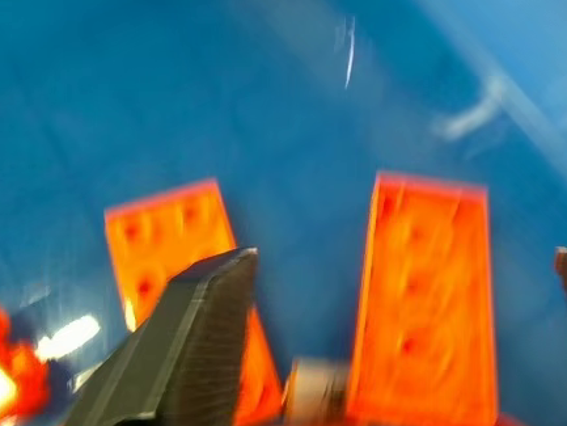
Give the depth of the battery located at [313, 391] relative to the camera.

121 mm from the camera.

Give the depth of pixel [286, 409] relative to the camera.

121 mm from the camera.

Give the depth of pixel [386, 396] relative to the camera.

117 mm from the camera.

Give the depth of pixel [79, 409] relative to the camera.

63 mm from the camera.

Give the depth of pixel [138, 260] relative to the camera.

136 mm from the camera.

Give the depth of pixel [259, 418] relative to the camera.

121 mm from the camera.

